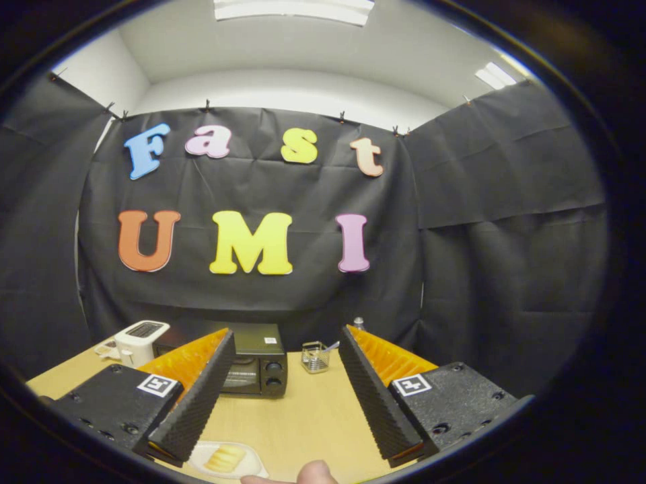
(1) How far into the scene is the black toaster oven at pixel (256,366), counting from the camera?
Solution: 0.405 m
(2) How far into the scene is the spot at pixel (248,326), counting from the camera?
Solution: 0.613 m
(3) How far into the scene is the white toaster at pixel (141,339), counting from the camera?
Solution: 0.364 m
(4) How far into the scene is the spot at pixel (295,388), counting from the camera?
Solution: 0.484 m
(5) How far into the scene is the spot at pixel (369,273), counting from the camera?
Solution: 1.022 m
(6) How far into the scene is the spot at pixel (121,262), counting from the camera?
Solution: 0.623 m
